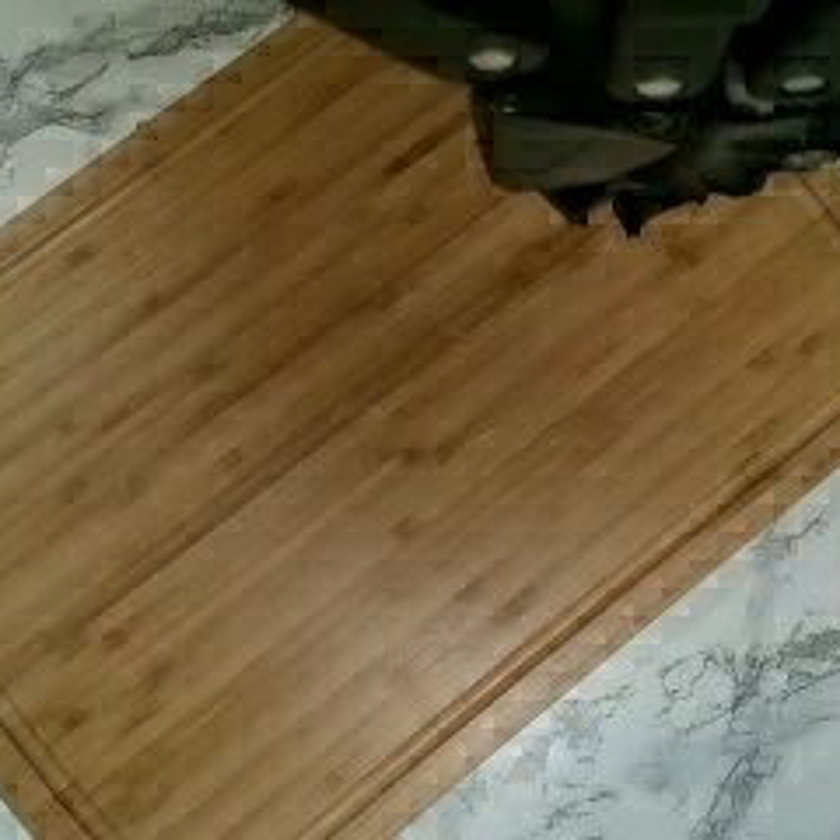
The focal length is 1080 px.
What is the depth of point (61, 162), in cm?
48.5
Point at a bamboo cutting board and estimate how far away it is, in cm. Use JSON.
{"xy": [355, 474], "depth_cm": 43.6}
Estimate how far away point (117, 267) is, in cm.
45.7
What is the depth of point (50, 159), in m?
0.486
